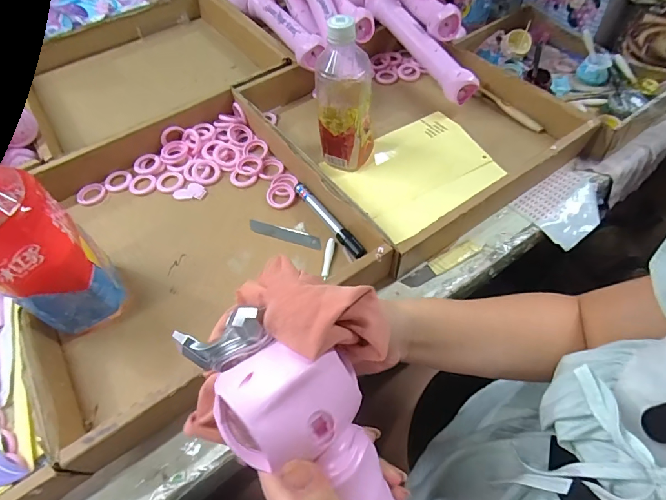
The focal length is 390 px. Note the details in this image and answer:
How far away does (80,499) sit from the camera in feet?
1.110

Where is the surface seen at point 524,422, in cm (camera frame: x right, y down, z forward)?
(18.5, 16.7, 37.8)

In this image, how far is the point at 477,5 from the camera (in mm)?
647

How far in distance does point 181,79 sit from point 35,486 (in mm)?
639

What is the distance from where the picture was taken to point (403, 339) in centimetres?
30.0

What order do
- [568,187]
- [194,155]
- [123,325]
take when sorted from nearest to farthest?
[123,325], [568,187], [194,155]

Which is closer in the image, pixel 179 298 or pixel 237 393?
pixel 237 393

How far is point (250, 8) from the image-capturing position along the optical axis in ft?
2.358

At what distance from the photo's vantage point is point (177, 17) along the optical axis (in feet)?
2.530

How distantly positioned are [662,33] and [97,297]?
32.19 inches

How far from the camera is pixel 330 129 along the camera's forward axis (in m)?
0.495

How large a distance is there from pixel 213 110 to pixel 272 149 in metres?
0.113

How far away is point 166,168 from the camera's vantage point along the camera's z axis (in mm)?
555

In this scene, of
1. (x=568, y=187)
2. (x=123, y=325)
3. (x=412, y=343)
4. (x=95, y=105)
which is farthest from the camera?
(x=95, y=105)

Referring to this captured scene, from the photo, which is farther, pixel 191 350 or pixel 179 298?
pixel 179 298

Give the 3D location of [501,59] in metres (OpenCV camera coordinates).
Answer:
(0.284, -0.321, 0.660)

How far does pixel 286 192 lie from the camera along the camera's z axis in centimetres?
52.1

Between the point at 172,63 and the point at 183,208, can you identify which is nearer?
the point at 183,208

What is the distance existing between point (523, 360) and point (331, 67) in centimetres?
35.0

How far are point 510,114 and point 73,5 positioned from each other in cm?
88.1

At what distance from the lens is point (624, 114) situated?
1.860 feet

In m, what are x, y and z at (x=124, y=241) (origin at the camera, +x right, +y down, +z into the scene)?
(-0.261, -0.010, 0.489)

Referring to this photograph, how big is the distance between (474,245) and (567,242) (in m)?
0.118
